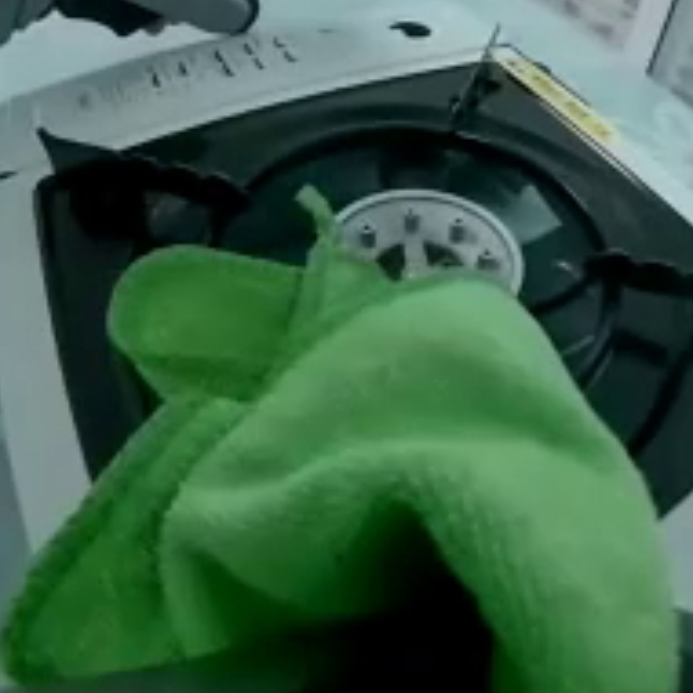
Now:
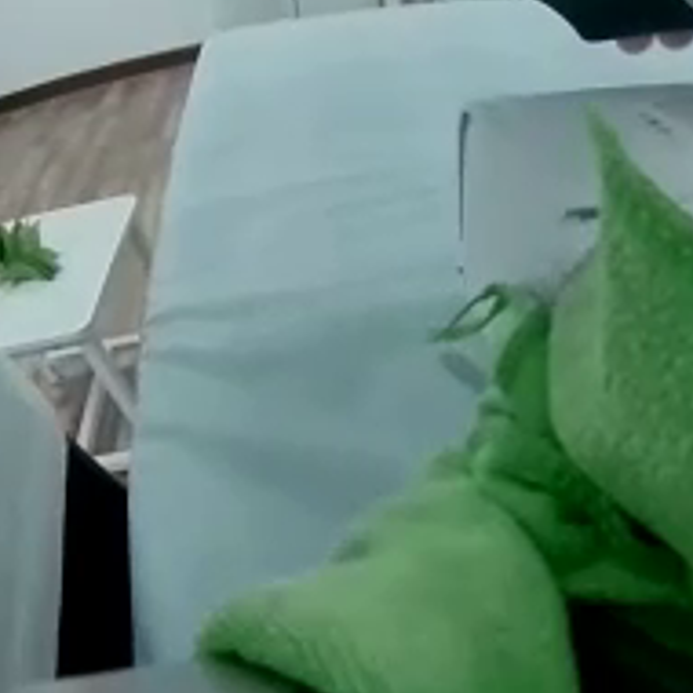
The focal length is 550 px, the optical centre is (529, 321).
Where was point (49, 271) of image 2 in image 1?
out of view
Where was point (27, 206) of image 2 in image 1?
out of view
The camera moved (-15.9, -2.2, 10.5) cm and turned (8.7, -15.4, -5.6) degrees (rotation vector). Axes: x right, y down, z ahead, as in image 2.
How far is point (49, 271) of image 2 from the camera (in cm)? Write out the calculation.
Match in image 1: out of view, so can't triangulate
Estimated depth ≈ 76.5 cm
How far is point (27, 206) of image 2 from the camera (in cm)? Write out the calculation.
Match in image 1: out of view, so can't triangulate
Estimated depth ≈ 165.7 cm
